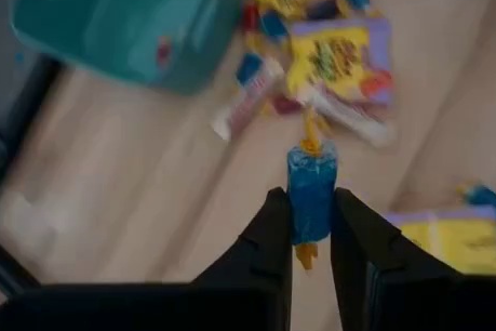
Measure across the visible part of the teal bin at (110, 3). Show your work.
Actual size ≈ 21.1 cm
Edges: (12, 21), (237, 21)
Apparent size = 237 - 12 = 225 px
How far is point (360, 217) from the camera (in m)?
0.08
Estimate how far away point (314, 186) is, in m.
0.10
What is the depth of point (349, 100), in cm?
27.5
